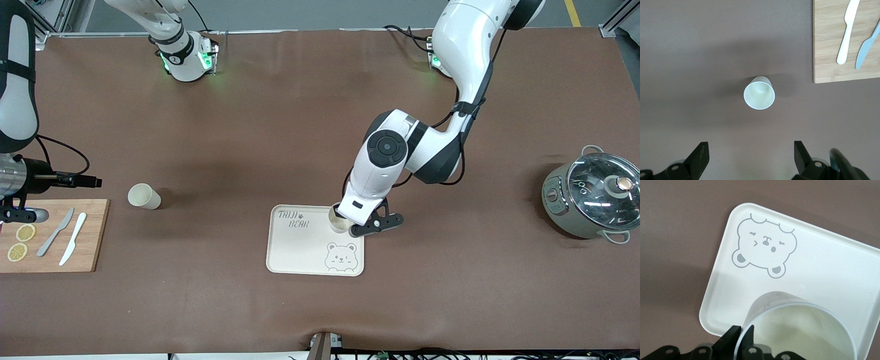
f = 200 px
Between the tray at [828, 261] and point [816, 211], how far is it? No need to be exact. 9 centimetres
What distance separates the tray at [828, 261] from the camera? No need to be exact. 35 centimetres
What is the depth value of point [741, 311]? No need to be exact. 33 centimetres
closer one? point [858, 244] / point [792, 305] Point [792, 305]
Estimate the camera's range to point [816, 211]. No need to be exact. 34 centimetres
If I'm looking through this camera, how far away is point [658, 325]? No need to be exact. 32 centimetres
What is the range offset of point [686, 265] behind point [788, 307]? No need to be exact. 11 centimetres
